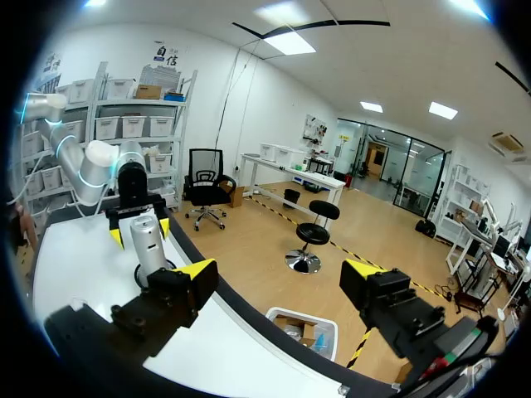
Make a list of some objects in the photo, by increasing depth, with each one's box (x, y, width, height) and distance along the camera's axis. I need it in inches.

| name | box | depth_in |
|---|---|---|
| cardboard box | [273, 315, 42, 32] | 25.6 |
| white plastic bin | [266, 307, 73, 55] | 30.5 |
| cardboard box | [135, 85, 27, 15] | 48.3 |
| white storage box | [149, 116, 24, 21] | 59.0 |
| white storage box | [149, 153, 23, 20] | 65.4 |
| black office chair | [285, 200, 55, 74] | 66.0 |
| white table | [240, 154, 105, 76] | 74.5 |
| black office chair | [185, 148, 51, 83] | 77.6 |
| white storage box | [275, 146, 30, 22] | 87.9 |
| white storage box | [260, 143, 16, 19] | 94.5 |
| black trash can | [283, 189, 17, 20] | 110.8 |

